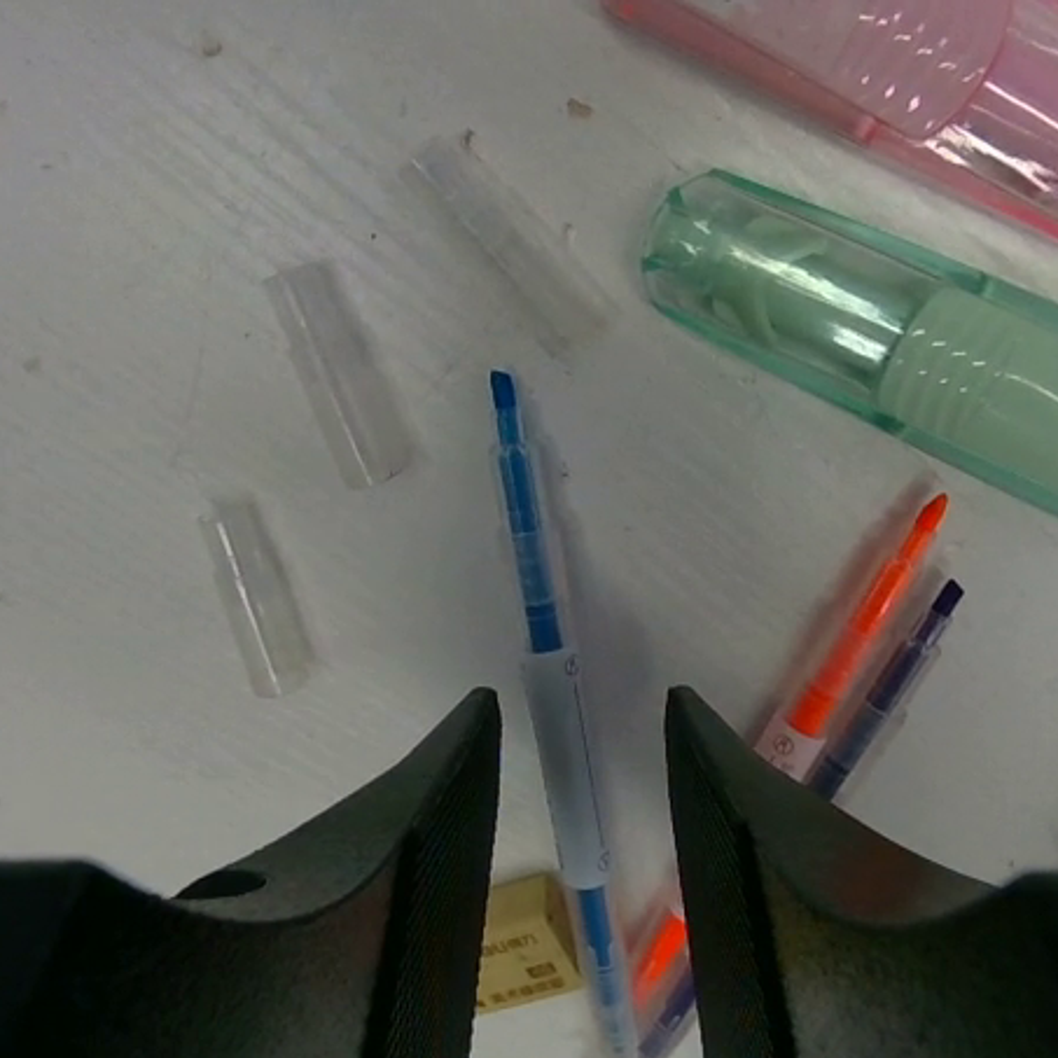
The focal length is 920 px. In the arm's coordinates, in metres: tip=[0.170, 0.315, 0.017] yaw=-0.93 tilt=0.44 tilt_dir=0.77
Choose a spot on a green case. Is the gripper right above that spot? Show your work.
Green case: pixel (935, 351)
Where the gripper would land: (585, 657)
Offset right in the image ≈ 0.047 m
Offset up in the image ≈ 0.055 m
Image right, in the arm's axes = (cos(yaw), sin(yaw)) = (cos(-0.93), sin(-0.93)) = (0.598, -0.802)
Image up, in the arm's axes = (-sin(yaw), cos(yaw)) = (0.802, 0.598)
Move = offset right × image right + offset up × image up = 0.047 × (0.598, -0.802) + 0.055 × (0.802, 0.598) = (0.072, -0.005) m
New position = tip + move = (0.170, 0.315) + (0.072, -0.005) = (0.242, 0.310) m
Distance to move = √(0.072² + (-0.005)²) = 0.072 m
Lined up (within 0.02 m)? 0.072 ≥ 0.02, so no
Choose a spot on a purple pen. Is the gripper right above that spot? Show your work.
Purple pen: pixel (905, 673)
Where the gripper would land: (585, 657)
Offset right in the image ≈ 0.055 m
Offset up in the image ≈ -0.002 m
Image right, in the arm's axes = (cos(yaw), sin(yaw)) = (cos(-0.93), sin(-0.93)) = (0.598, -0.802)
Image up, in the arm's axes = (-sin(yaw), cos(yaw)) = (0.802, 0.598)
Move = offset right × image right + offset up × image up = 0.055 × (0.598, -0.802) + (-0.002) × (0.802, 0.598) = (0.031, -0.045) m
New position = tip + move = (0.170, 0.315) + (0.031, -0.045) = (0.201, 0.270) m
Distance to move = √(0.031² + (-0.045)²) = 0.055 m
Lined up (within 0.02 m)? 0.055 ≥ 0.02, so no
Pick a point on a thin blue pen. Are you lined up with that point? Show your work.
Thin blue pen: pixel (554, 634)
Where the gripper would land: (585, 657)
Offset right in the image ≈ -0.005 m
Offset up in the image ≈ 0.005 m
Image right, in the arm's axes = (cos(yaw), sin(yaw)) = (cos(-0.93), sin(-0.93)) = (0.598, -0.802)
Image up, in the arm's axes = (-sin(yaw), cos(yaw)) = (0.802, 0.598)
Move = offset right × image right + offset up × image up = -0.005 × (0.598, -0.802) + 0.005 × (0.802, 0.598) = (0.001, 0.007) m
New position = tip + move = (0.170, 0.315) + (0.001, 0.007) = (0.171, 0.322) m
Distance to move = √(0.001² + 0.007²) = 0.007 m
Lined up (within 0.02 m)? 0.007 < 0.02, so yes
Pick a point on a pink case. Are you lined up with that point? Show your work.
Pink case: pixel (947, 96)
Where the gripper would land: (585, 657)
Offset right in the image ≈ 0.045 m
Offset up in the image ≈ 0.085 m
Image right, in the arm's axes = (cos(yaw), sin(yaw)) = (cos(-0.93), sin(-0.93)) = (0.598, -0.802)
Image up, in the arm's axes = (-sin(yaw), cos(yaw)) = (0.802, 0.598)
Move = offset right × image right + offset up × image up = 0.045 × (0.598, -0.802) + 0.085 × (0.802, 0.598) = (0.095, 0.015) m
New position = tip + move = (0.170, 0.315) + (0.095, 0.015) = (0.265, 0.330) m
Distance to move = √(0.095² + 0.015²) = 0.096 m
Lined up (within 0.02 m)? 0.096 ≥ 0.02, so no
